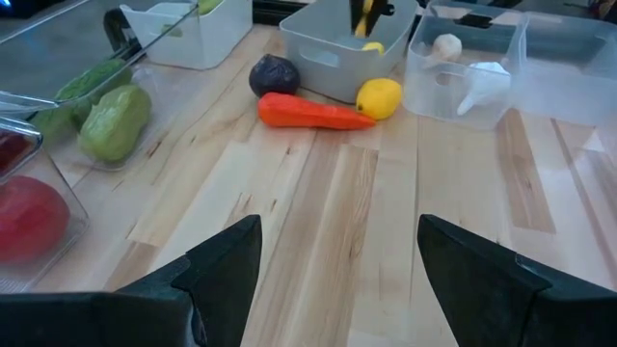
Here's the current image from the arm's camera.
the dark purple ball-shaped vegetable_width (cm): 6.3
